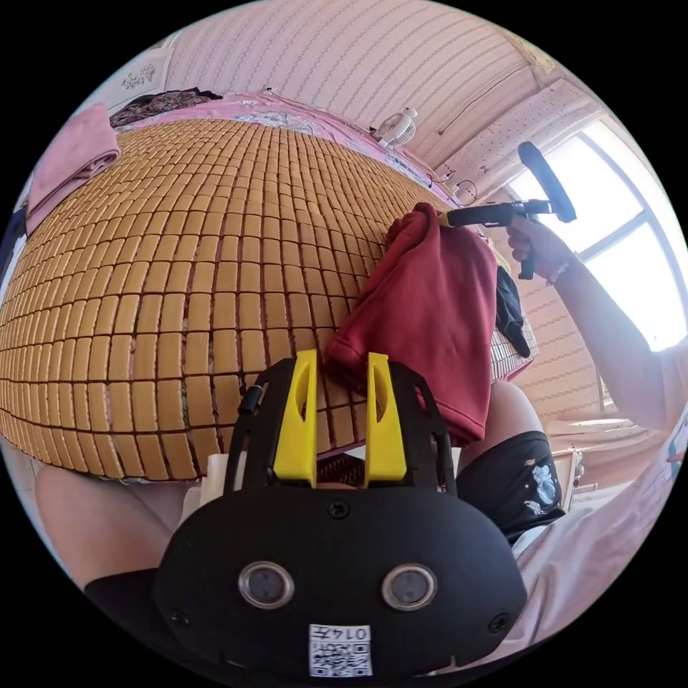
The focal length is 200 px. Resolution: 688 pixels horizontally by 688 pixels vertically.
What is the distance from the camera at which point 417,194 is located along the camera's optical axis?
1.956 feet

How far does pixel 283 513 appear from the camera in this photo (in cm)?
4.3

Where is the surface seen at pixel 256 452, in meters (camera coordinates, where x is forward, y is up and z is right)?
(0.064, -0.037, -0.033)

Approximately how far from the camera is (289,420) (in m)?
0.077

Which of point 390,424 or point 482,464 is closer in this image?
point 390,424

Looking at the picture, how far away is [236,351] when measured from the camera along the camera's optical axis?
0.156 meters

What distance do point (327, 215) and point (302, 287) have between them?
164mm

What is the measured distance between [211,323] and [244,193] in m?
0.211

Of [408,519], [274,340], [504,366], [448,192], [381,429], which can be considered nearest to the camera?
[408,519]

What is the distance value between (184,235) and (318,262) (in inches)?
6.45

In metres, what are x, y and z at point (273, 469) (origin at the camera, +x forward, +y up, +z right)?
(0.060, -0.041, -0.026)

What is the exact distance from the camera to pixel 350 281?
0.818 feet

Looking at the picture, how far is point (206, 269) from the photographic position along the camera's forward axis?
16.1cm

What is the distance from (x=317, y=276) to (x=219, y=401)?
6.64 inches

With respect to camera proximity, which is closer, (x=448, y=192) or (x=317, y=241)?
(x=317, y=241)

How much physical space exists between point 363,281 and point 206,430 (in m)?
0.242

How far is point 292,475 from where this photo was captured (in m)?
0.059

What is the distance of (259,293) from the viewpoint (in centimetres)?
18.4

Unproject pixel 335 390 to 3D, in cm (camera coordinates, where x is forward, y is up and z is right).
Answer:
(18.9, -3.8, -1.2)

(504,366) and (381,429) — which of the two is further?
(504,366)

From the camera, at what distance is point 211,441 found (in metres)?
0.123

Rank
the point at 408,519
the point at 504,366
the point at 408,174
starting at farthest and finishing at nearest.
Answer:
the point at 408,174 > the point at 504,366 > the point at 408,519
